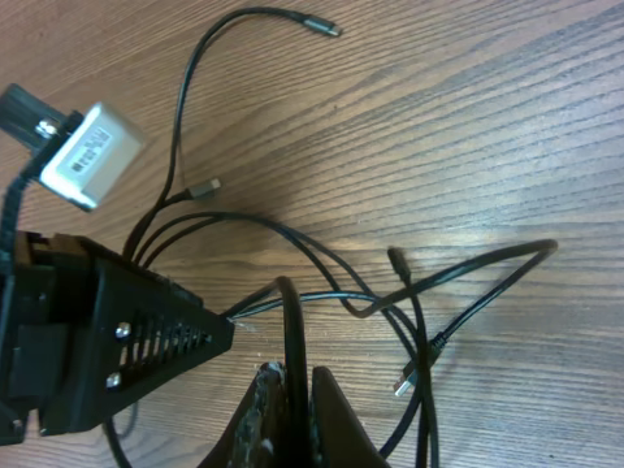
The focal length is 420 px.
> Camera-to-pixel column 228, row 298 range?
36.3 cm
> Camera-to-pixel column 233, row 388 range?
36.1 cm
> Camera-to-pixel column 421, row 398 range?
28.8 cm
